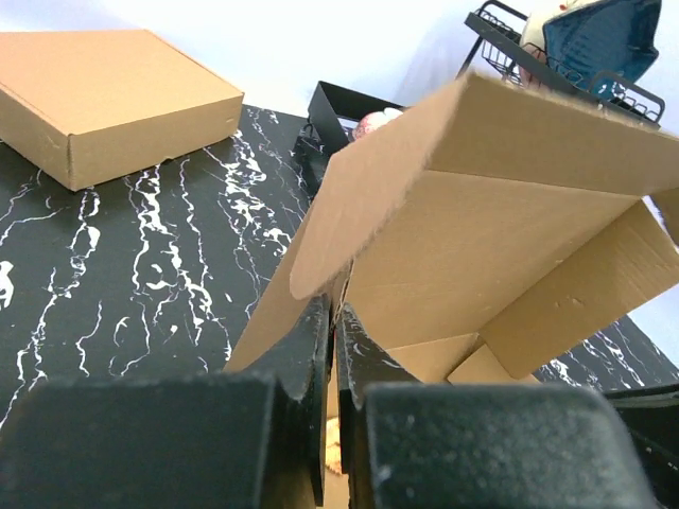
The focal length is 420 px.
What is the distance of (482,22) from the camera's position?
619mm

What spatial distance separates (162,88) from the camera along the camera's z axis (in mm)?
483

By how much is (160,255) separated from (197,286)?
0.049 metres

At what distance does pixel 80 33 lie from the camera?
0.498 meters

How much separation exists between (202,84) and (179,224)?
0.219 metres

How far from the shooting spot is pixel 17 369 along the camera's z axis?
270 millimetres

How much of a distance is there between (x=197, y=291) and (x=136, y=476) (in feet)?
1.189

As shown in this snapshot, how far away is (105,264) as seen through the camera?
1.162ft

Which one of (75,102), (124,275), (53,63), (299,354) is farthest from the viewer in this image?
(53,63)

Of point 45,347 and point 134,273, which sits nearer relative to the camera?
point 45,347

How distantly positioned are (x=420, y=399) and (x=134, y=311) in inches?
13.76

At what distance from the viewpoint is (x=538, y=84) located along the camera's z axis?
1.914 feet

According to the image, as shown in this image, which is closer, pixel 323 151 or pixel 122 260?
pixel 122 260

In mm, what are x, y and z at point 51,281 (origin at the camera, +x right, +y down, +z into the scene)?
(-229, 18, 323)

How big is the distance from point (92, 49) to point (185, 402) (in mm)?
591

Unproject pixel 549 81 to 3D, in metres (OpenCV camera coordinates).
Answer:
(0.258, -0.221, 0.509)

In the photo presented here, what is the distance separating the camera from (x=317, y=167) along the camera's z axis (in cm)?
62.5

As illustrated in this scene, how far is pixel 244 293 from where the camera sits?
0.392 m

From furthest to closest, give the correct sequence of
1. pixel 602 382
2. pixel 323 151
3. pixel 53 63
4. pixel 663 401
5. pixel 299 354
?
pixel 323 151 → pixel 602 382 → pixel 53 63 → pixel 663 401 → pixel 299 354

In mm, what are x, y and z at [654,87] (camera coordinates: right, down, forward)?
(536, -293, 700)

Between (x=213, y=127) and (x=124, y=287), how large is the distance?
27.7cm

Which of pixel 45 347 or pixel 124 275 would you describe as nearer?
pixel 45 347

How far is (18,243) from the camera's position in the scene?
0.336 metres
